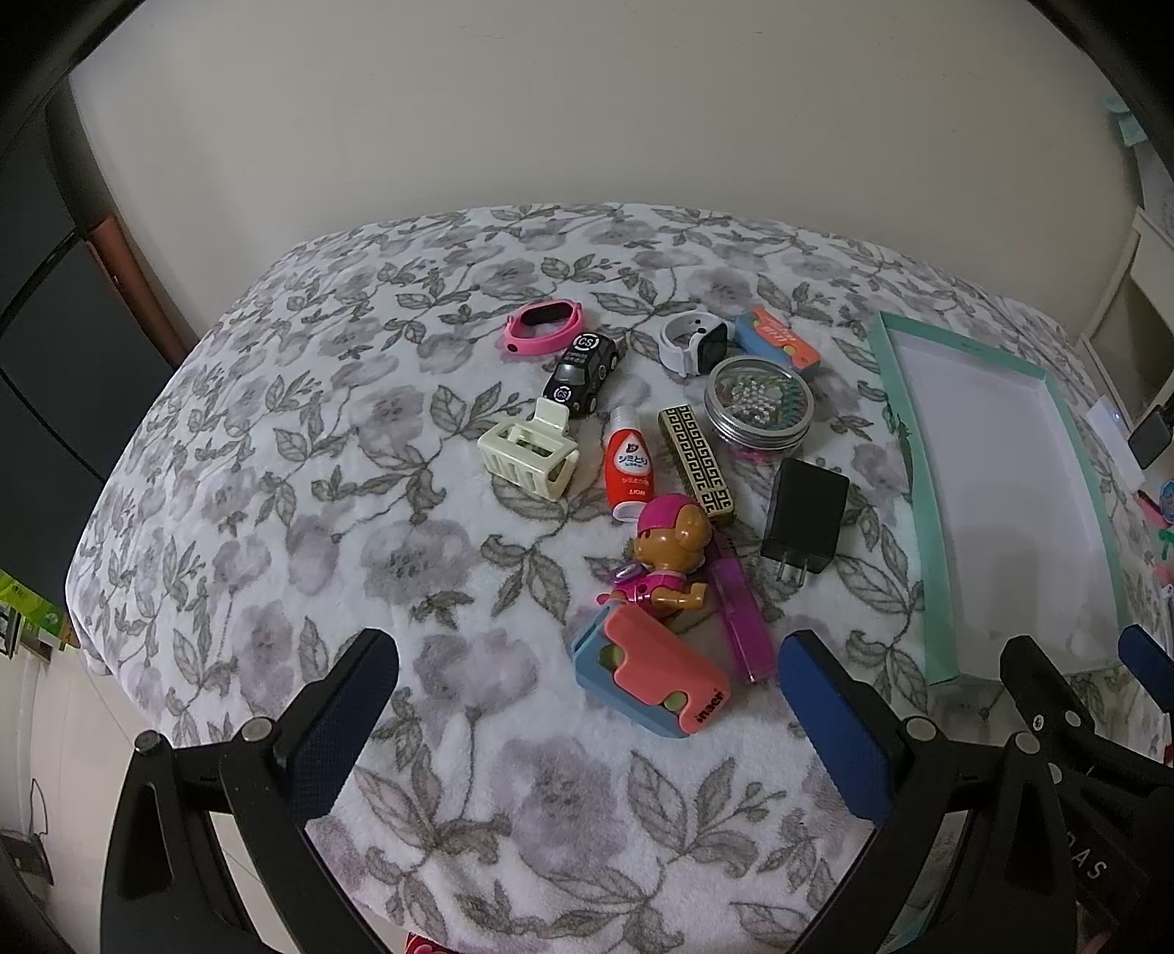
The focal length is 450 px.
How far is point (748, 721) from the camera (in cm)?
19.3
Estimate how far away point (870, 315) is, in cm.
33.2
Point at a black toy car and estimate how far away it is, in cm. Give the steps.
Location: (585, 365)
Edge pixels: (558, 361), (602, 383)
Apparent span = √((602 − 558)² + (383 − 361)²) = 49 px
Physical span ≈ 3.3 cm
Depth = focal length × physical span ÷ apparent span = 450 × 3.3 ÷ 49 = 30.3 cm
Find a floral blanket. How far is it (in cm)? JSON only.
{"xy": [303, 492], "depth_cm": 29.1}
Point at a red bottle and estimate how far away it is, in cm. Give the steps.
Location: (625, 459)
Edge pixels: (604, 467), (651, 462)
Apparent span = √((651 − 604)² + (467 − 462)²) = 47 px
Physical span ≈ 2.7 cm
Depth = focal length × physical span ÷ apparent span = 450 × 2.7 ÷ 47 = 25.9 cm
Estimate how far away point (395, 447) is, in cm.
30.1
